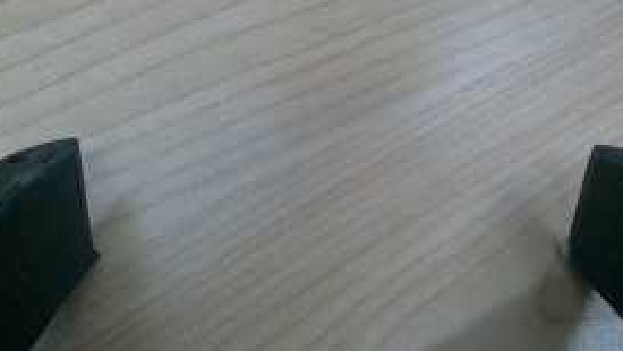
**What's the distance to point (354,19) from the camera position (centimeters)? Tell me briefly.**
In camera coordinates, point (354,19) has a depth of 11.8 cm.

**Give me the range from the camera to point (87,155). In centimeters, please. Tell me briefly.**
Point (87,155) has a depth from the camera of 10.1 cm.

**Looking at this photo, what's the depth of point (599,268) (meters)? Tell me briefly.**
The depth of point (599,268) is 0.084 m.

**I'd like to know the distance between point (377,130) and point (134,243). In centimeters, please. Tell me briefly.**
The actual distance between point (377,130) and point (134,243) is close to 5.6 cm.

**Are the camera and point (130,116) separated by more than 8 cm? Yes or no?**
yes

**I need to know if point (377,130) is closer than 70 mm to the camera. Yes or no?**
no

